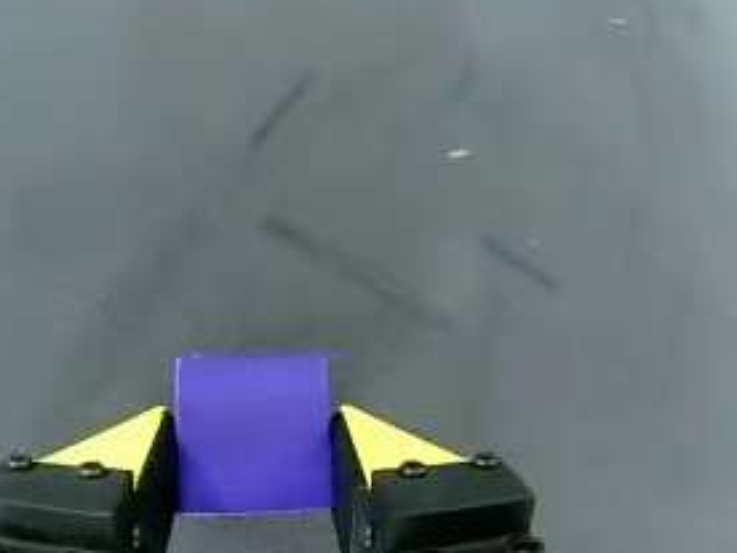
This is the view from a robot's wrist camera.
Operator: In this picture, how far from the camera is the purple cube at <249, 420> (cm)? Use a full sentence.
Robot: The purple cube at <249, 420> sits 10.6 centimeters from the camera.
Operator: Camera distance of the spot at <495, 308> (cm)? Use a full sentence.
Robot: The estimated depth of the spot at <495, 308> from the camera is 16.6 centimeters.
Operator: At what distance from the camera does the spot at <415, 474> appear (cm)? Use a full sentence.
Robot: The estimated depth of the spot at <415, 474> from the camera is 8.4 centimeters.
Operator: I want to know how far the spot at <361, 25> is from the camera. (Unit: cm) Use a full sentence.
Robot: Relative to the camera, the spot at <361, 25> sits at a depth of 18.8 centimeters.
